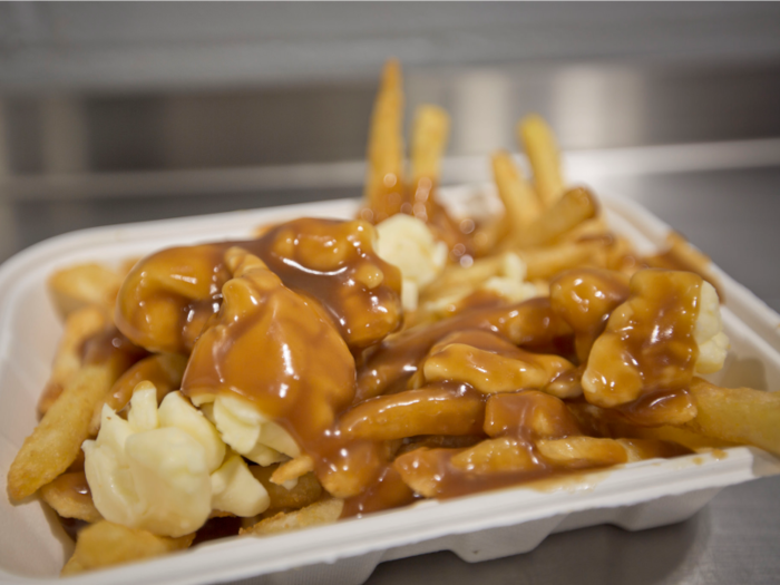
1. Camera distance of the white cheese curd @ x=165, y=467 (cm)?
16.8 cm
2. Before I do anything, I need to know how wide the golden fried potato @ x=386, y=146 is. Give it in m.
0.011 m
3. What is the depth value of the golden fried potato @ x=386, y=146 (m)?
0.271 m
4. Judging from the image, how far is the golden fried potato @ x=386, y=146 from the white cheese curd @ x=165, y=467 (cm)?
13.8 cm
